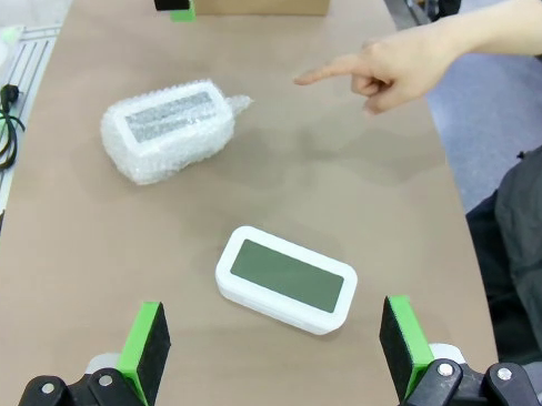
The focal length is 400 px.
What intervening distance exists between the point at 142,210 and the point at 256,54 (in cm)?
30.1

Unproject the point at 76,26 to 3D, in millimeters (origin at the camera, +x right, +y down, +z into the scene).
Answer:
(-340, -307, 601)

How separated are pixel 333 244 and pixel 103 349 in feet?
0.924

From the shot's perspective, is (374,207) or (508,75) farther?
(508,75)

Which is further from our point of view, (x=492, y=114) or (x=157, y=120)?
(x=492, y=114)

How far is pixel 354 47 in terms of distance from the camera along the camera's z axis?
627 mm

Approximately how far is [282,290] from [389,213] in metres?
0.185

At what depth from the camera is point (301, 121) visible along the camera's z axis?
541mm

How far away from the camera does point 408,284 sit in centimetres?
44.8

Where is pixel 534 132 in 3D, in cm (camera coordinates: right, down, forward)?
(146.8, -38.4, 189.5)

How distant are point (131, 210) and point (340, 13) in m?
0.501

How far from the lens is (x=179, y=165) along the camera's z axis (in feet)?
1.517

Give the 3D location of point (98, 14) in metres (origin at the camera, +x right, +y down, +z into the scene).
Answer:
(-0.306, -0.332, 0.617)

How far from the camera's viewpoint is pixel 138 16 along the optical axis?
2.031ft

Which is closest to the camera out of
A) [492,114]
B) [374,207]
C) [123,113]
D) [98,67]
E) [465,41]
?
[465,41]

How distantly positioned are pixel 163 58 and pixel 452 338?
0.554 metres

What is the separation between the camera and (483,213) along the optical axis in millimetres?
684

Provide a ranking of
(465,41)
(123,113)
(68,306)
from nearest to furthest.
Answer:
(465,41) → (68,306) → (123,113)

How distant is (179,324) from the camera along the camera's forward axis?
0.404m

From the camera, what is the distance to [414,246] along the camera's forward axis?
47.1 cm

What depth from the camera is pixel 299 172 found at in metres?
0.504

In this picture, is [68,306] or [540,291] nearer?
[68,306]

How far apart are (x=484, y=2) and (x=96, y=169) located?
10.060 feet
